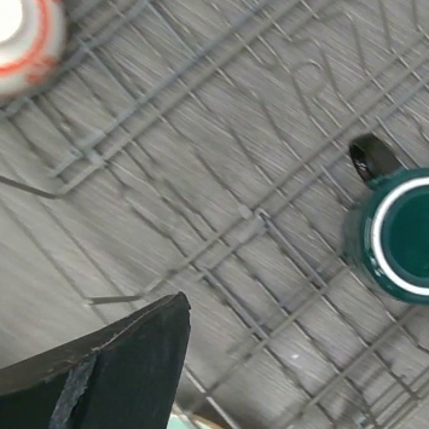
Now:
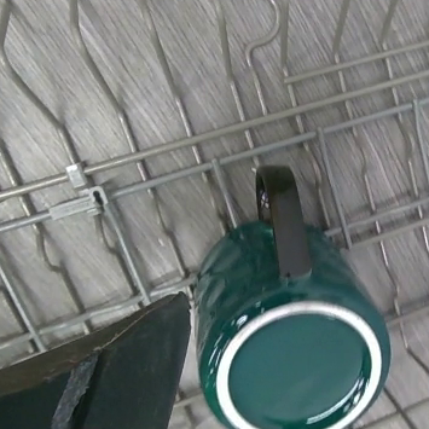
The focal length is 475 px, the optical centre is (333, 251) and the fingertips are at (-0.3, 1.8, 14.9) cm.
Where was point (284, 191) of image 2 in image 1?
[374, 146]
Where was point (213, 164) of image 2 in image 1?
[321, 169]
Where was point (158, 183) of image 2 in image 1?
[293, 197]
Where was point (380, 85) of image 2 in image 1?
[402, 74]
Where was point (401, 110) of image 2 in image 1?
[425, 82]
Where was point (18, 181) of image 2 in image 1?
[215, 231]
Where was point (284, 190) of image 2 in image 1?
[373, 144]
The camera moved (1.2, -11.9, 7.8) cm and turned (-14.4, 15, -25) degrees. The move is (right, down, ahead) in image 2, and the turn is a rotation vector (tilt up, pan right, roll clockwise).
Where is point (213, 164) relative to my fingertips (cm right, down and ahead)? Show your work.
Match in image 1: (321, 169)
Lens distortion: small
Corrected for the turn = (321, 169) rotated by (14.4, -15, 25) degrees = (259, 10)
Disparity in y = 10 - 164 = -154 px
Pixels from centre = 10 - 251 = -241 px
Depth = (focal length * move down - pixels from centre * move ahead) / disparity = (475 * (-11.9) - (-241) * 7.8) / (-154) = (-5652.5 - (-1879.8)) / (-154) = -3772.7 / (-154) = 24.5 cm
Right of the camera = (x - centre x) * depth / focal length = (213 - 333) * 24.5 / 475 = -6.2 cm
Down from the camera = (y - centre y) * depth / focal length = (164 - 251) * 24.5 / 475 = -4.5 cm
From the fingertips = (right, down, depth) - fingertips = (-6.2, -4.5, 24.5) - (-0.3, 1.8, 14.9) = (-5.9, -6.3, 9.6) cm
Is that point where the fingertips would close? no
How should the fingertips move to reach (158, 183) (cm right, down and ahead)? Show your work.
Match in image 1: (293, 197)
Lens distortion: small
Corrected for the turn = (293, 197) rotated by (14.4, -15, 25) degrees = (217, 24)
Disparity in y = 24 - 183 = -159 px
Pixels from centre = 24 - 251 = -227 px
Depth = (focal length * move down - pixels from centre * move ahead) / disparity = (475 * (-11.9) - (-227) * 7.8) / (-159) = (-5652.5 - (-1770.6)) / (-159) = -3881.9 / (-159) = 24.4 cm
Right of the camera = (x - centre x) * depth / focal length = (158 - 333) * 24.4 / 475 = -9.0 cm
Down from the camera = (y - centre y) * depth / focal length = (183 - 251) * 24.4 / 475 = -3.5 cm
From the fingertips = (right, down, depth) - fingertips = (-9.0, -3.5, 24.4) - (-0.3, 1.8, 14.9) = (-8.7, -5.3, 9.5) cm
Is that point where the fingertips would close? no
